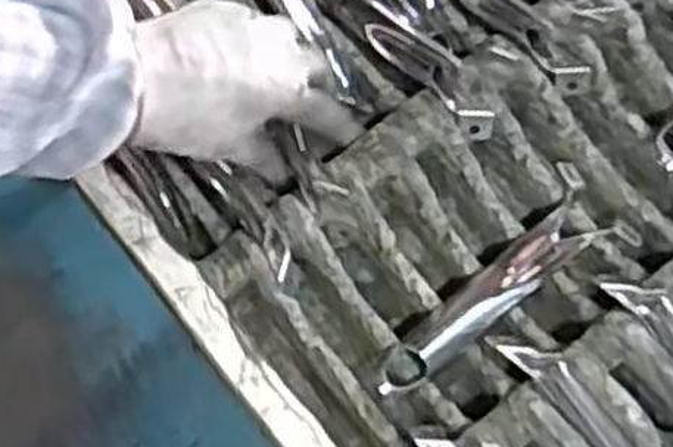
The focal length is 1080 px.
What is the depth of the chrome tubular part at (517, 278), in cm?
62.7
